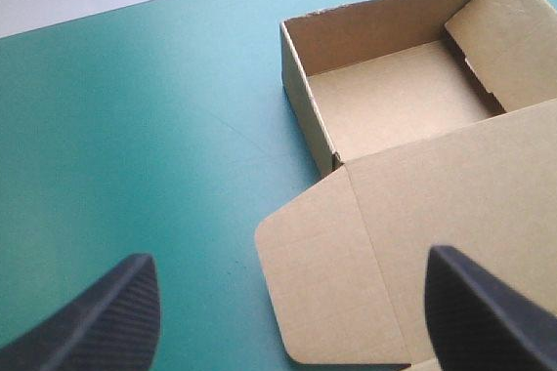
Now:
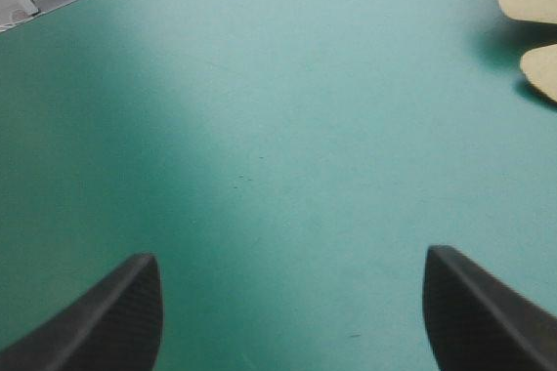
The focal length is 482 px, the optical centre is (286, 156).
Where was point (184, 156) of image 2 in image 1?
[181, 229]
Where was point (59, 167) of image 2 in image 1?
[52, 215]
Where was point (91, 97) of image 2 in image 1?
[94, 138]
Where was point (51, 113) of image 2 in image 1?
[51, 149]
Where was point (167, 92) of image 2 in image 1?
[173, 150]
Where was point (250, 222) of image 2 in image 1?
[238, 319]
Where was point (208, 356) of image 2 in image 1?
out of view
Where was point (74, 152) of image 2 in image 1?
[70, 201]
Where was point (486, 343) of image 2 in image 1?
on the gripper
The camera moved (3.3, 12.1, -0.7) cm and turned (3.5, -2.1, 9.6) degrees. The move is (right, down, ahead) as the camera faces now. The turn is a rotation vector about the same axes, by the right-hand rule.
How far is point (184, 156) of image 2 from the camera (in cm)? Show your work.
Match in image 1: (181, 229)
Lens distortion: small
Corrected for the turn = (181, 229) rotated by (-3.5, 2.1, -9.6) degrees = (214, 274)
Shift in y = 274 - 156 = 118 px
Pixels from centre = 274 - 156 = 118 px
Depth = (focal length * move down - pixels from centre * move ahead) / shift = (482 * 12.1 - 118 * (-0.7)) / 118 = (5832.2 - (-82.6)) / 118 = 5914.8 / 118 = 50.1 cm
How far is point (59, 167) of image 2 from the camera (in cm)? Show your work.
Match in image 1: (52, 215)
Lens distortion: small
Corrected for the turn = (52, 215) rotated by (-3.5, 2.1, -9.6) degrees = (86, 281)
Shift in y = 281 - 167 = 114 px
Pixels from centre = 281 - 156 = 125 px
Depth = (focal length * move down - pixels from centre * move ahead) / shift = (482 * 12.1 - 125 * (-0.7)) / 114 = (5832.2 - (-87.5)) / 114 = 5919.7 / 114 = 51.9 cm
